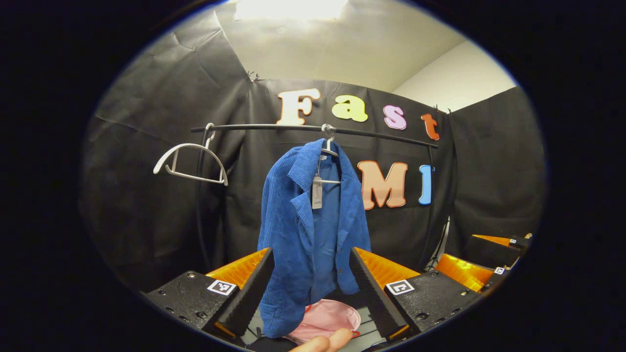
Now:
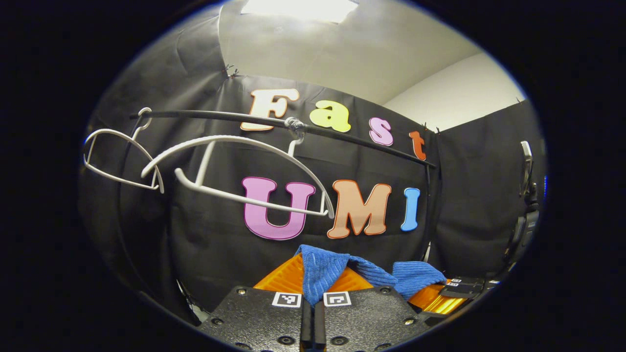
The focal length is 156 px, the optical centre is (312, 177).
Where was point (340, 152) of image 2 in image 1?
[361, 138]
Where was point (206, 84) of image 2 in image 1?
[237, 93]
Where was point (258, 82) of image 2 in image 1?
[281, 85]
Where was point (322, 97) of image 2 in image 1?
[339, 92]
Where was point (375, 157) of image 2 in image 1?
[391, 140]
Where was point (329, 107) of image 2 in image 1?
[347, 101]
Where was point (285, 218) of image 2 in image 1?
hidden
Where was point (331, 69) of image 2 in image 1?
[342, 61]
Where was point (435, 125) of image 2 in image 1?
[447, 106]
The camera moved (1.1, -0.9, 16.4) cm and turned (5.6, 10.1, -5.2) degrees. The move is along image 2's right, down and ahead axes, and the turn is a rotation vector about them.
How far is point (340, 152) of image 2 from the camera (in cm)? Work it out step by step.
Same point in image 1: (361, 138)
Lens distortion: too large to triangulate
Depth by eye: about 70.1 cm
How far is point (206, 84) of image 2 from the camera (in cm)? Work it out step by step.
Same point in image 1: (237, 93)
Lens distortion: too large to triangulate
Depth by eye: about 48.9 cm
